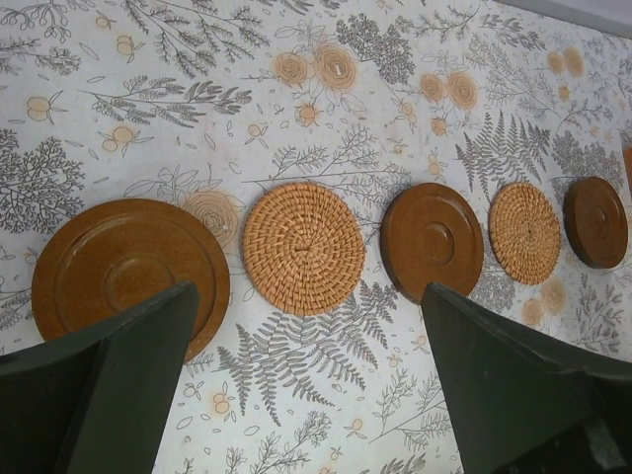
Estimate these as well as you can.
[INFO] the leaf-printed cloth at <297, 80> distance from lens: 306 mm.
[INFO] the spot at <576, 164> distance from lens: 458 mm.
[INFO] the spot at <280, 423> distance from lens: 267 mm.
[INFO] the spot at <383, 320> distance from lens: 313 mm.
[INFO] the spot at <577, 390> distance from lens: 63 mm.
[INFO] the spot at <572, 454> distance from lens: 67 mm.
